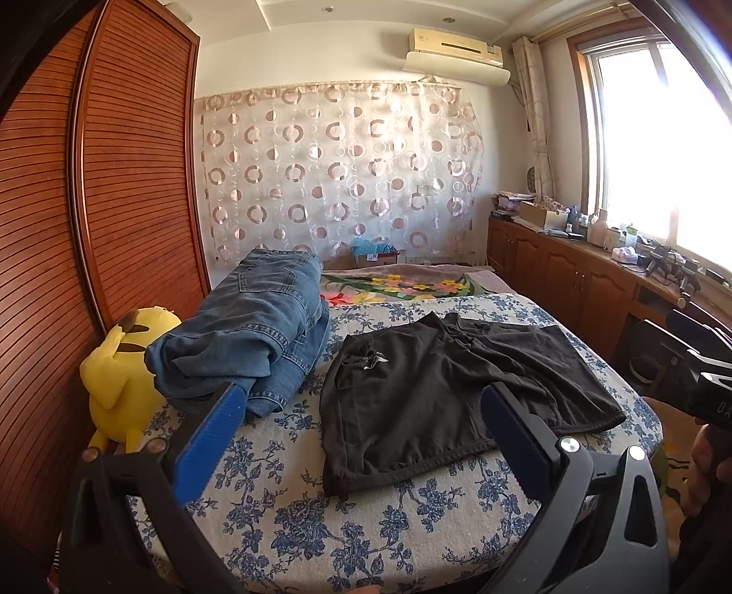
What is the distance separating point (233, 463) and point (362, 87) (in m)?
2.28

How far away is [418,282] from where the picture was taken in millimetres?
1410

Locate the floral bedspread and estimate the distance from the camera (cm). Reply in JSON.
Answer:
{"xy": [320, 517], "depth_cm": 18.9}

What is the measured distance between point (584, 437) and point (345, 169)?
2091 millimetres

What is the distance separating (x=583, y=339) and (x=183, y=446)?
172.2cm

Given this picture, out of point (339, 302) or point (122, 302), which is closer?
point (122, 302)

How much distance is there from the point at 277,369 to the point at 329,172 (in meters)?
1.93

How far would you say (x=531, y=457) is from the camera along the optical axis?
0.06 meters

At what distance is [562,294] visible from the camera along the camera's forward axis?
1397 millimetres

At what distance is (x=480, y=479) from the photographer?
213mm

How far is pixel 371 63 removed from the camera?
1.56 metres

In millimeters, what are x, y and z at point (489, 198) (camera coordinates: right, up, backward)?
(1058, 894, -2094)

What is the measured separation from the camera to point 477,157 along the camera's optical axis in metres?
1.93

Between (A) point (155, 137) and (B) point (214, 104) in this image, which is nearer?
(A) point (155, 137)

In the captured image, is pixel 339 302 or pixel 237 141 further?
pixel 237 141

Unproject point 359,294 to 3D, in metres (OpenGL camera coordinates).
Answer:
(-0.021, 0.043, -1.283)

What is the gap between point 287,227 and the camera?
204.8 cm

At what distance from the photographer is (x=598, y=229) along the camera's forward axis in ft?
4.09
